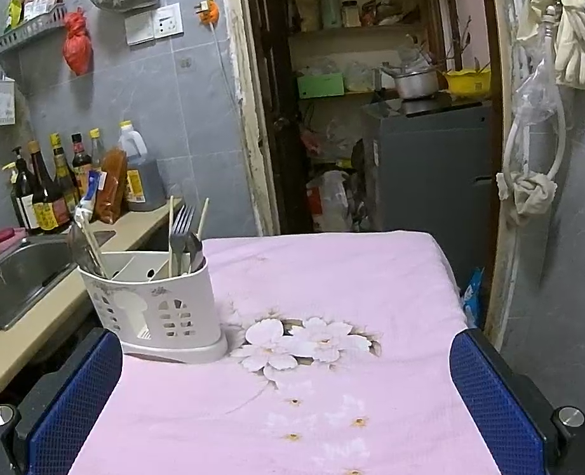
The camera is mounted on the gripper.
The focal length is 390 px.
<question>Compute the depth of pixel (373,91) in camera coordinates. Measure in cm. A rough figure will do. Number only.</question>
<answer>206</answer>
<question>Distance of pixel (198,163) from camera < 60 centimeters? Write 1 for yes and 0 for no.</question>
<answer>0</answer>
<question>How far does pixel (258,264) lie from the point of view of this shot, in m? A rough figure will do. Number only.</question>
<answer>0.68</answer>
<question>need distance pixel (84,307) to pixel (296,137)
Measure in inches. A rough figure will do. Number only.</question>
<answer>55</answer>
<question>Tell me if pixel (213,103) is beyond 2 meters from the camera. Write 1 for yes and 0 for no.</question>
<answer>0</answer>
